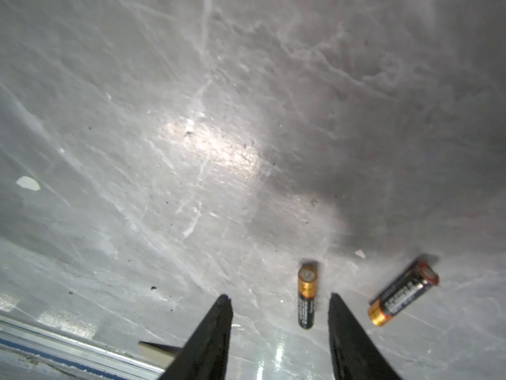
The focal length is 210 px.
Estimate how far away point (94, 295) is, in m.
0.165
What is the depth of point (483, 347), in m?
0.133
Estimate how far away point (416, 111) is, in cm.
7.1
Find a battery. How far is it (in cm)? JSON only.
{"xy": [418, 279], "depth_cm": 9.9}
